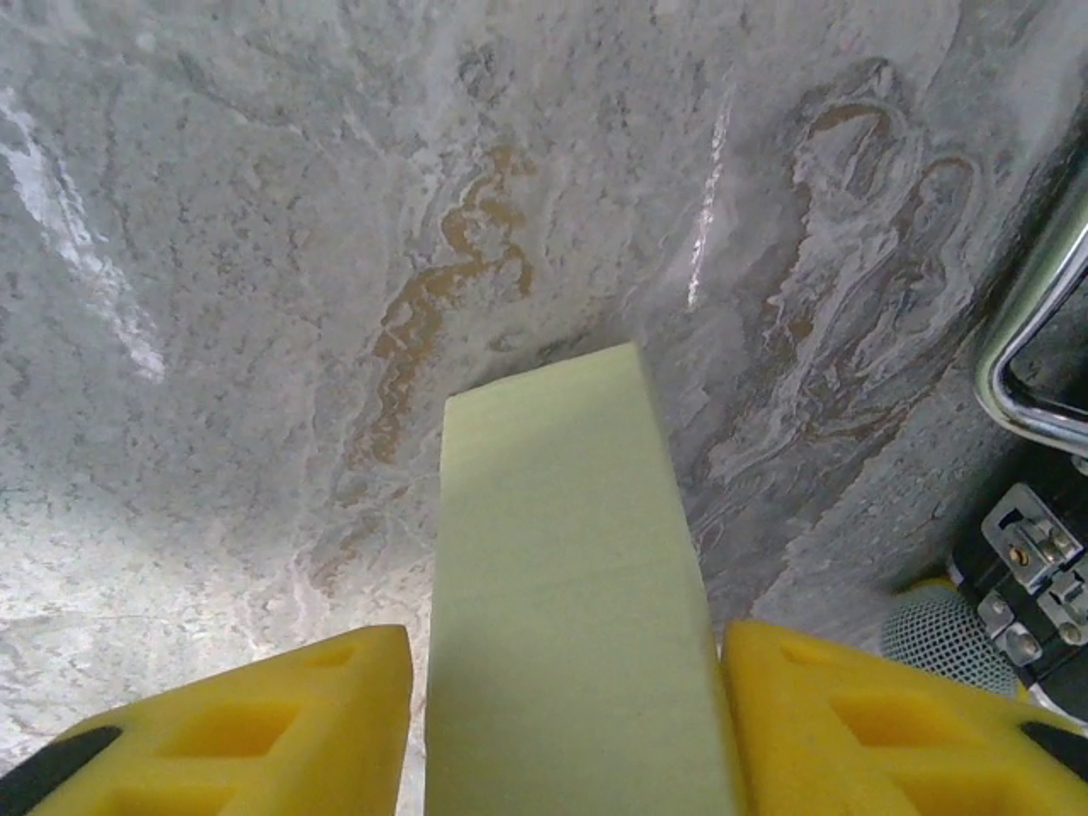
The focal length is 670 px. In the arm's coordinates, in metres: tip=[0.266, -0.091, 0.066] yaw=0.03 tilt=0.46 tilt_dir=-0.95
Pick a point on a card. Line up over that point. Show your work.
Card: pixel (561, 578)
Where the gripper would land: (512, 484)
Offset right in the image ~ 0.003 m
Offset up in the image ~ 0.006 m (as if seen from straight overhead; perspective puts the point's pixel below the landing spot)
Image right, in the arm's axes = (cos(yaw), sin(yaw)) = (cos(0.03), sin(0.03)) = (1.000, 0.030)
Image up, in the arm's axes = (-sin(yaw), cos(yaw)) = (-0.030, 1.000)
Move = offset right * image right + offset up * image up = 0.003 * (1.000, 0.030) + 0.006 * (-0.030, 1.000) = (0.003, 0.006) m
Target = tip + move = (0.266, -0.091) + (0.003, 0.006) = (0.269, -0.085) m
Distance to move = sqrt(0.003**2 + 0.006**2) = 0.007 m
Lined up already (within 0.02 m)? 0.007 < 0.02, so yes
